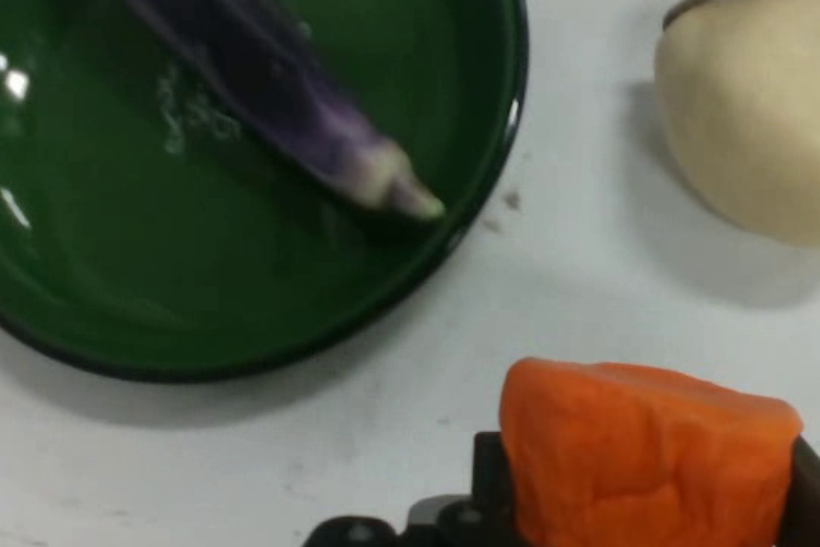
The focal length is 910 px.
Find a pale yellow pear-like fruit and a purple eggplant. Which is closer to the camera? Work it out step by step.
Pale yellow pear-like fruit: pixel (802, 105), depth ≈ 26.1 cm
Purple eggplant: pixel (281, 76), depth ≈ 30.7 cm
Compare the depths: 26.1 < 30.7
Closer to the camera: pale yellow pear-like fruit
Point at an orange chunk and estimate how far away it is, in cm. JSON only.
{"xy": [650, 485], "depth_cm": 15.9}
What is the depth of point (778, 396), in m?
0.300
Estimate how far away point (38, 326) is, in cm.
30.5
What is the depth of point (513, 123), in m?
0.301
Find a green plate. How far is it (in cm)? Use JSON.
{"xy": [137, 273], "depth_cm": 33.3}
